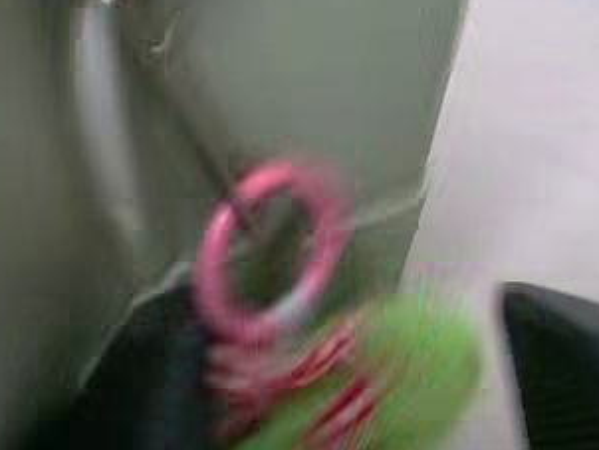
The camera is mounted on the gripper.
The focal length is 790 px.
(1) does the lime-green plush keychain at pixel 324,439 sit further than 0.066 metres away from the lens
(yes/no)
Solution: yes
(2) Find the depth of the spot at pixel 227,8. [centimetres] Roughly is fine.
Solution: Roughly 8 centimetres.
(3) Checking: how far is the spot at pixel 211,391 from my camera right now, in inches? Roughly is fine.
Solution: Depth: 3 inches.
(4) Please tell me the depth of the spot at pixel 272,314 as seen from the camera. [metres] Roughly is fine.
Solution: Approximately 0.09 metres.
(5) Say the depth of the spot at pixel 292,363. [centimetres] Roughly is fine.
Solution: Estimated at 9 centimetres.
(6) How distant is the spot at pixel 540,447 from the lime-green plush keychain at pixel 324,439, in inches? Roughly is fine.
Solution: That's roughly 1 inch.
